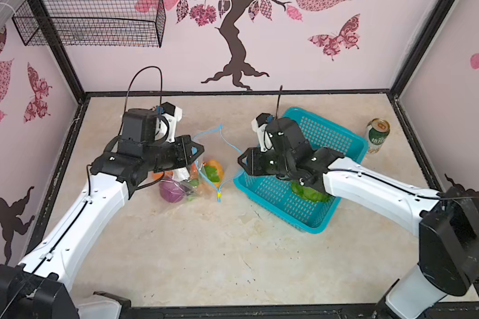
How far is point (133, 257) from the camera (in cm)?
87.3
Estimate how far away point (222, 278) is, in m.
0.83
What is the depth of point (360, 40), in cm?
112.6
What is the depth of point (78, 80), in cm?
120.4
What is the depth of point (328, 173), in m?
0.60
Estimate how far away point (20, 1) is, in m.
0.87
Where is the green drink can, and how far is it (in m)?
(377, 130), 0.985 m
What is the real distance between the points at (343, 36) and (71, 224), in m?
1.00
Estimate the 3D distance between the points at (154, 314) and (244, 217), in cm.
32.4
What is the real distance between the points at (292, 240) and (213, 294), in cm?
24.6
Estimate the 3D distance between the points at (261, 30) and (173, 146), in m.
0.57
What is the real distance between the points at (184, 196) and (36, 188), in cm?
45.5
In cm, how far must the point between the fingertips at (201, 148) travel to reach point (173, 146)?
11.2
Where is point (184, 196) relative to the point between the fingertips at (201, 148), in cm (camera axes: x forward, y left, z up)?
14.0, 5.8, -14.7
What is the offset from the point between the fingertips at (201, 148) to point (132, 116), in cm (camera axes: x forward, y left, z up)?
-19.4, 11.3, 7.3
